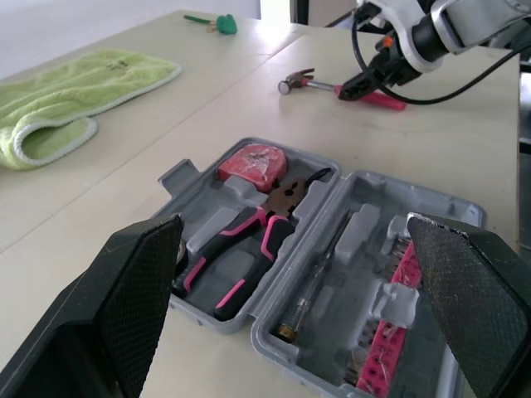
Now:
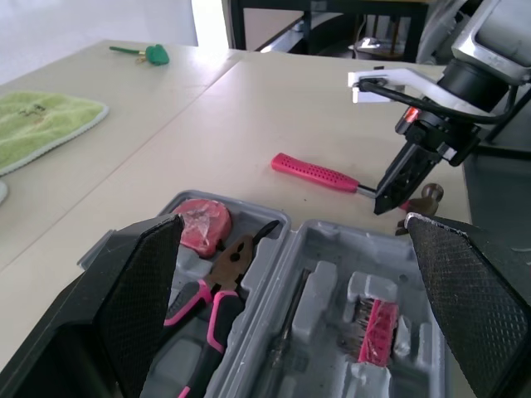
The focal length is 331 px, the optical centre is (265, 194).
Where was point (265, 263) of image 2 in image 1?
[315, 199]
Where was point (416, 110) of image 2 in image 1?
moved
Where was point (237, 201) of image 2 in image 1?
[294, 149]
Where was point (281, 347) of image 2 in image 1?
[324, 264]
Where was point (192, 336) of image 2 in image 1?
[247, 249]
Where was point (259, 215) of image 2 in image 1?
[312, 162]
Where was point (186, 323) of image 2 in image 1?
[242, 239]
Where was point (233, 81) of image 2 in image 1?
[296, 52]
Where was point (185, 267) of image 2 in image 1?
[244, 196]
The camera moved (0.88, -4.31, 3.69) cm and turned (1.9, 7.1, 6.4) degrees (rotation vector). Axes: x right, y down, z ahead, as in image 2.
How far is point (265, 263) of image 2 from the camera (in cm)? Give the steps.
Match in image 1: (315, 199)
Lens distortion: small
Corrected for the turn = (315, 199) rotated by (-1.9, -7.1, -6.4) degrees = (275, 207)
Disparity in y = 207 - 263 = -56 px
Pixels from centre = 207 - 194 = 13 px
Depth = (focal length · move down - pixels from centre · move ahead) / disparity = (331 · (-4.31) - 13 · 3.69) / (-56) = (-1426.61 - 47.97) / (-56) = -1474.58 / (-56) = 26.3 cm
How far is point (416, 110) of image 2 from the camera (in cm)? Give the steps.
Match in image 1: it moved, so can't triangulate
Depth ≈ 25.8 cm
